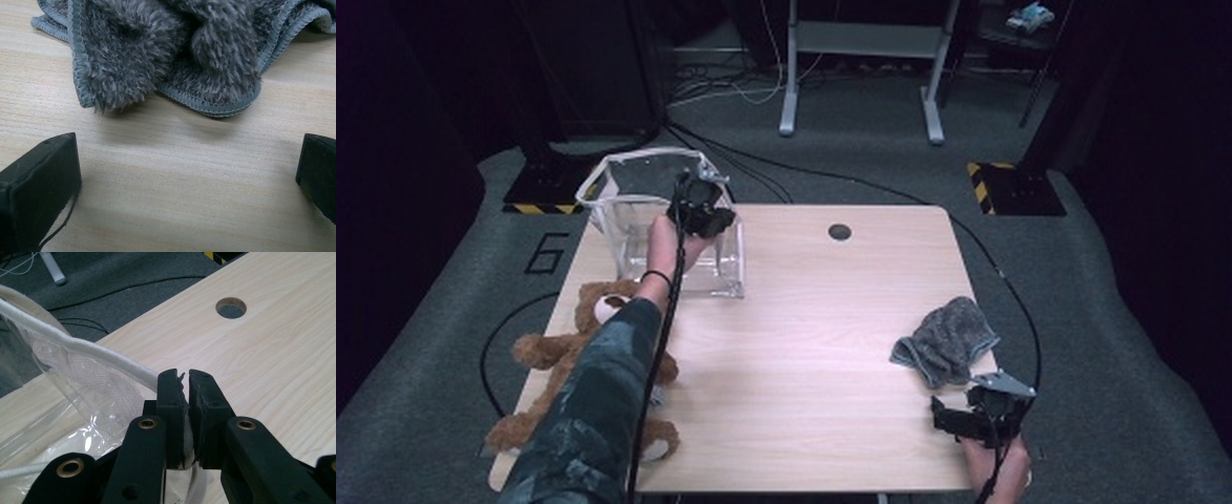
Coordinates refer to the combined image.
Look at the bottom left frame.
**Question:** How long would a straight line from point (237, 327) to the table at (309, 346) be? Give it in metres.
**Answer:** 0.106 metres

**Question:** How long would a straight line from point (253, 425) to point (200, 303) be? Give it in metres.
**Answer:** 0.346 metres

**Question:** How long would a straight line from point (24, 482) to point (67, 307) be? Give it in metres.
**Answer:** 1.290 metres

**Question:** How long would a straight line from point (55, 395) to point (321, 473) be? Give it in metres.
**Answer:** 0.335 metres

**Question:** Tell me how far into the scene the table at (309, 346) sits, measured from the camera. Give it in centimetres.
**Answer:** 32.7 centimetres

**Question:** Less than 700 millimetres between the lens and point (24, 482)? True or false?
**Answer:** true

